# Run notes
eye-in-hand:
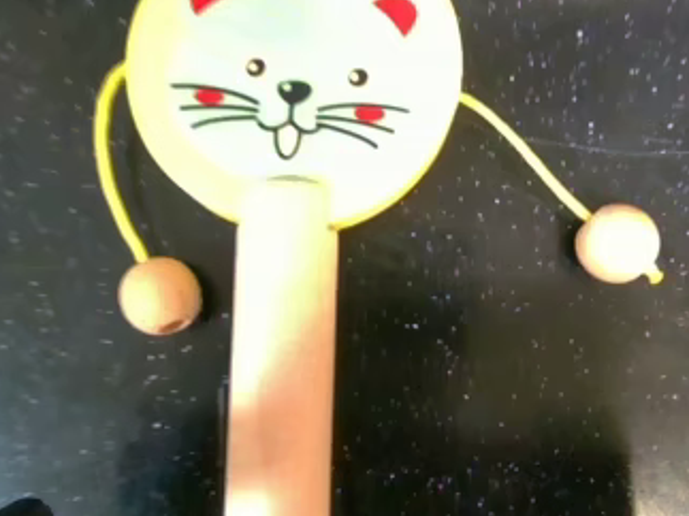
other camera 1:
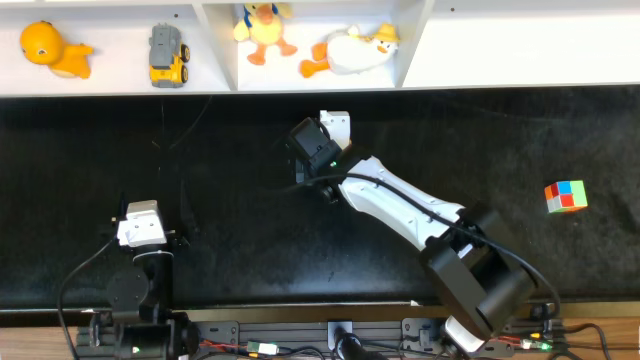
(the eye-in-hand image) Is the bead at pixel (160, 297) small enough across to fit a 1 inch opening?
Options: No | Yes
Yes
